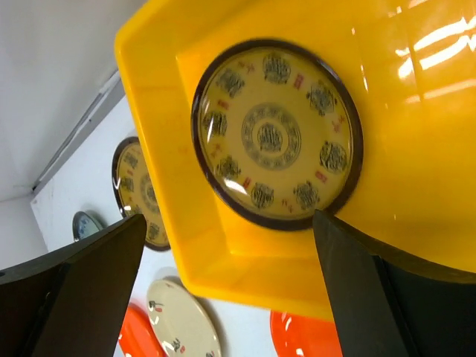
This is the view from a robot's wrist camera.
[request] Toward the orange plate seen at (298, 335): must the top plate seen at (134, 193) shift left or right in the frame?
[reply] right
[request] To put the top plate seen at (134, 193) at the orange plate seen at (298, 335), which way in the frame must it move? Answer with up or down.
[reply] down
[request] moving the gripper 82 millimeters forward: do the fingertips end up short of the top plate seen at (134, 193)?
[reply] yes
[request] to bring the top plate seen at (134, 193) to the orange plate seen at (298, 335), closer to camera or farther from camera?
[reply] closer
